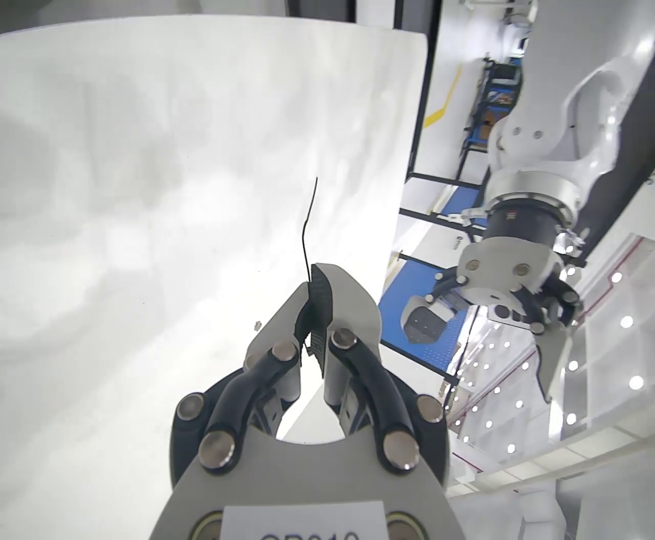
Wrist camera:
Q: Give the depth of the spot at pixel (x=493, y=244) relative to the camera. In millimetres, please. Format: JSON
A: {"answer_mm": 207}
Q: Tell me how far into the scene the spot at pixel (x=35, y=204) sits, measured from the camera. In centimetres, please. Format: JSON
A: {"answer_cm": 10}
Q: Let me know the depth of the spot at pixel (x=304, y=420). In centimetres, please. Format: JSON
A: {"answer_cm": 198}
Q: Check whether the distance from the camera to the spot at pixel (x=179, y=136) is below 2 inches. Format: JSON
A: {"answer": false}
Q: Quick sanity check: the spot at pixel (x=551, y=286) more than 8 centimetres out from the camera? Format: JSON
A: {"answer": true}
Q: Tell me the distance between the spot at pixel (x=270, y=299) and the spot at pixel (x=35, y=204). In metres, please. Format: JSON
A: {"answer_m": 0.20}
